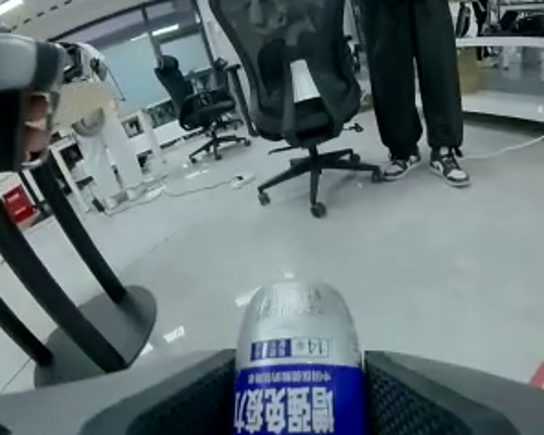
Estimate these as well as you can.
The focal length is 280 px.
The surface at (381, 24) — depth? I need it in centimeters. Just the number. 98.3
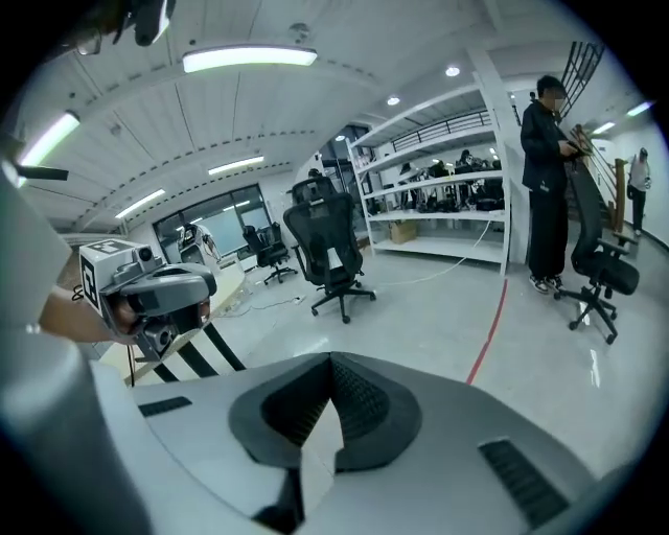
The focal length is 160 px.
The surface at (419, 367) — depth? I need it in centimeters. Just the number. 81.2
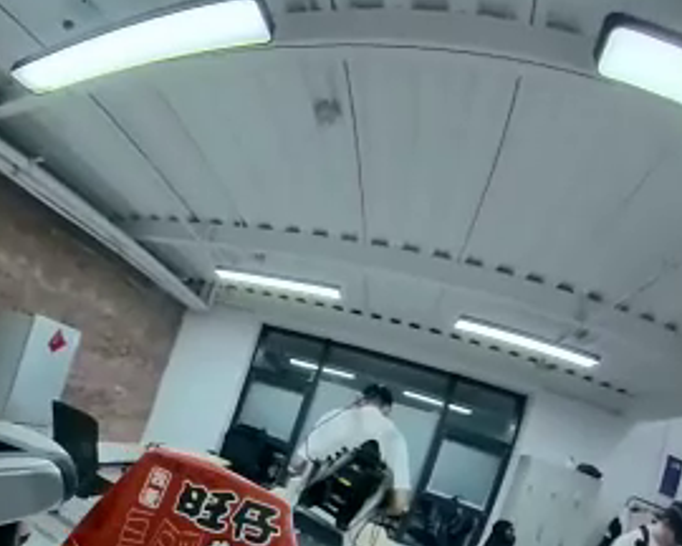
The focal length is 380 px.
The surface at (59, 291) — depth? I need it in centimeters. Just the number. 299.1
